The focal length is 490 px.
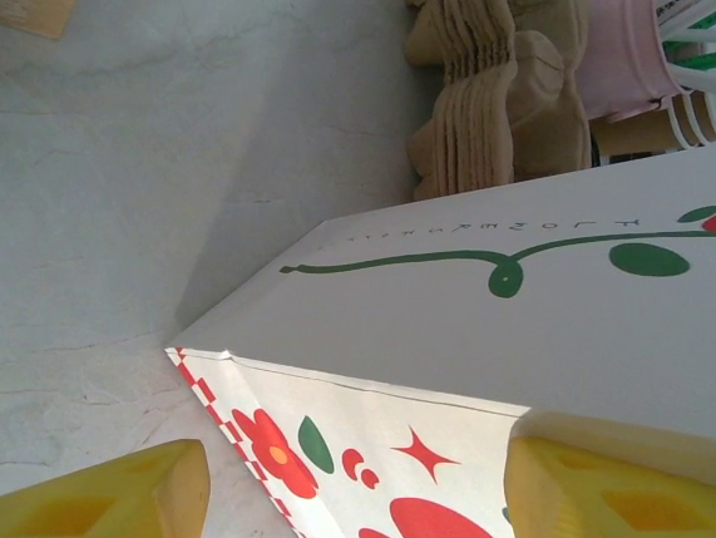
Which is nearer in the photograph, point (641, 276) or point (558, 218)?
point (641, 276)

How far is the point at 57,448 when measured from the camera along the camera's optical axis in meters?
0.180

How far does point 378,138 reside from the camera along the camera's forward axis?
0.302 m

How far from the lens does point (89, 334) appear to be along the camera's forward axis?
7.50 inches

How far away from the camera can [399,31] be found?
0.321 meters

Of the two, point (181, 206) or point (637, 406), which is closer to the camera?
point (637, 406)

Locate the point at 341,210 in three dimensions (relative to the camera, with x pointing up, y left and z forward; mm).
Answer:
(33, 9, 280)

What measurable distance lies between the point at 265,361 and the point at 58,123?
0.127 meters

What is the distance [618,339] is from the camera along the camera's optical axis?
0.305 ft

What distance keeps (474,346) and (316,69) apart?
0.214m

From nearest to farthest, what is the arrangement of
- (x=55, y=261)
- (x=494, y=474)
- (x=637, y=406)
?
(x=637, y=406) < (x=494, y=474) < (x=55, y=261)

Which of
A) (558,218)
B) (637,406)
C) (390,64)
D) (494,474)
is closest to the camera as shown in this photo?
(637,406)

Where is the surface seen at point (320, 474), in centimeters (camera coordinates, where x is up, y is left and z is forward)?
(-7.1, 1.3, 16.8)

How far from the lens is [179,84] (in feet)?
0.726

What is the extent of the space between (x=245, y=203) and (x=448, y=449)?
0.547 feet

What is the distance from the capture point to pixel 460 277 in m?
0.144

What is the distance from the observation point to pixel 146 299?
20.6 centimetres

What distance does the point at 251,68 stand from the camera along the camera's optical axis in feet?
0.809

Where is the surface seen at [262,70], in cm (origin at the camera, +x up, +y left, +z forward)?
(10.1, 4.9, 25.1)

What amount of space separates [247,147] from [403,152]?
0.368 ft

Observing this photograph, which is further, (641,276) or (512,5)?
(512,5)

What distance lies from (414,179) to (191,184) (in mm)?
152

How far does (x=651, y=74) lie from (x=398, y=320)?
0.972 feet
